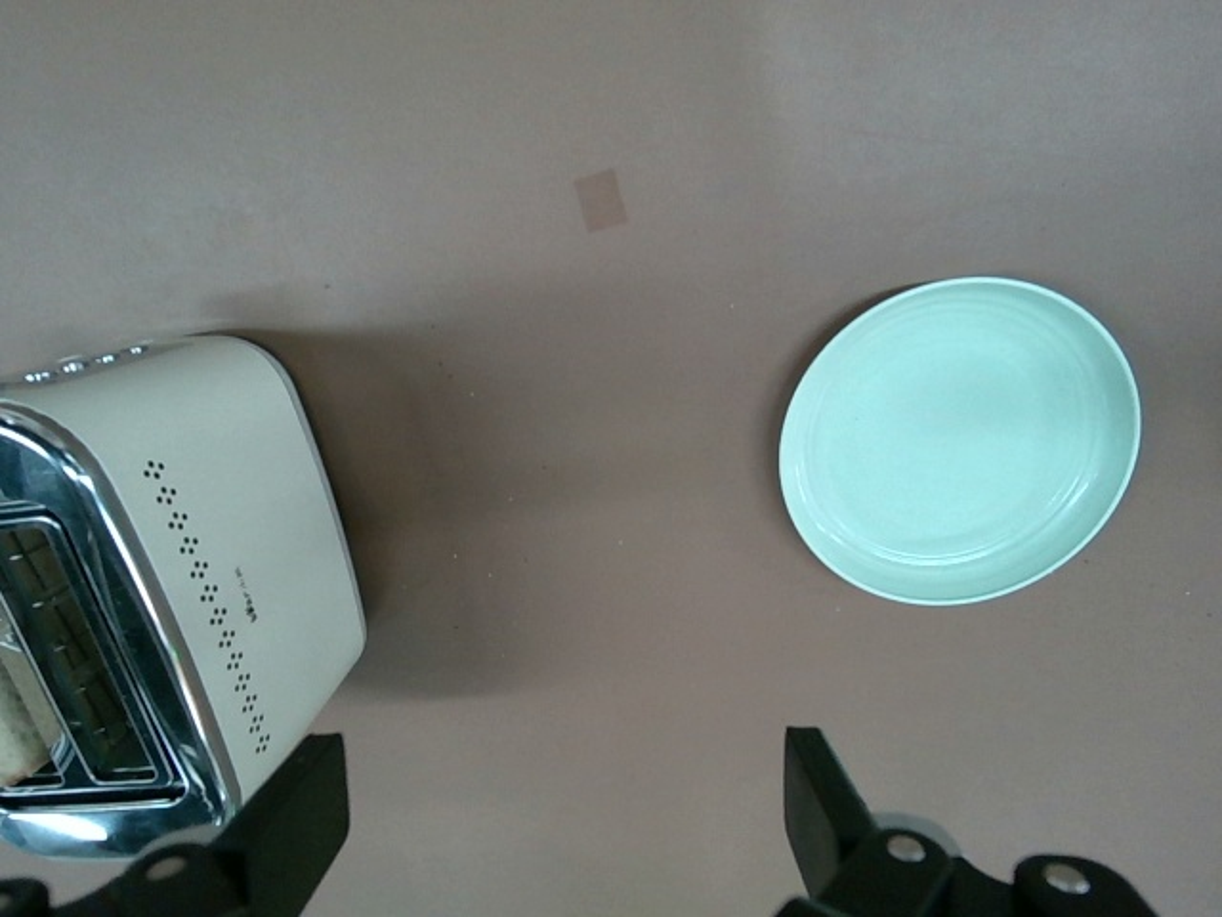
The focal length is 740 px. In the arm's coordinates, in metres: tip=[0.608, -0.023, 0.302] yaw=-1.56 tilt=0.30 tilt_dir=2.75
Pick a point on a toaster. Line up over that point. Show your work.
Toaster: pixel (163, 593)
Going straight down, the gripper lands at: (659, 387)
Gap right in the image ≈ -0.216 m
Gap up in the image ≈ -0.052 m
Image right, in the arm's axes = (cos(yaw), sin(yaw)) = (cos(-1.56), sin(-1.56)) = (0.011, -1.000)
Image up, in the arm's axes = (-sin(yaw), cos(yaw)) = (1.000, 0.011)
Move = gap right × image right + gap up × image up = -0.216 × (0.011, -1.000) + (-0.052) × (1.000, 0.011) = (-0.054, 0.215) m
New position = tip + move = (0.608, -0.023) + (-0.054, 0.215) = (0.554, 0.192) m
Length of the move = √((-0.054)² + 0.215²) = 0.222 m
Already lined up (within 0.02 m)? 0.222 ≥ 0.02, so no
